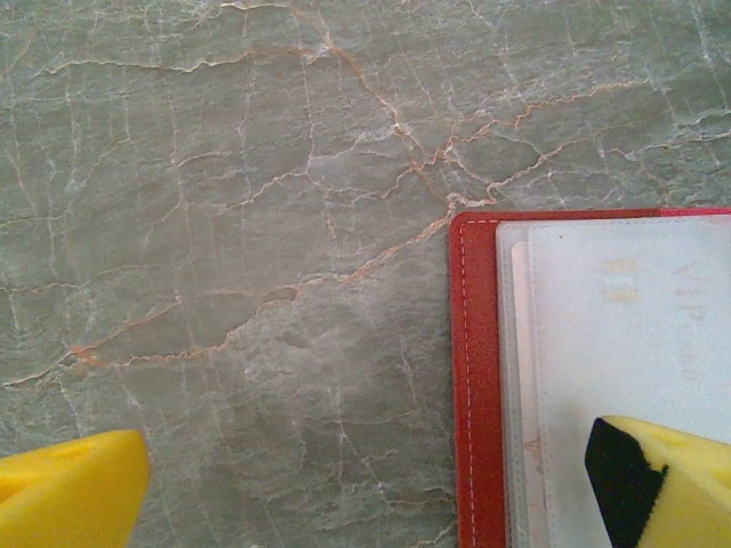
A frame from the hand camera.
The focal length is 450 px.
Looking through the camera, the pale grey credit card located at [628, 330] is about 12.5 cm away.
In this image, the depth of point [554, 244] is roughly 12.8 cm.
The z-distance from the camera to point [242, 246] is 13.9 cm.
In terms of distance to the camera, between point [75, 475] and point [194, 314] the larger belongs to point [194, 314].
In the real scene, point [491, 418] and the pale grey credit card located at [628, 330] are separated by 4.6 cm, point to point.
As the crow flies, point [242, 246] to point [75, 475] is 7.9 cm.
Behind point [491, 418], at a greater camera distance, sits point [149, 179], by 2.1 cm.
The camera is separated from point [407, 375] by 12.9 cm.
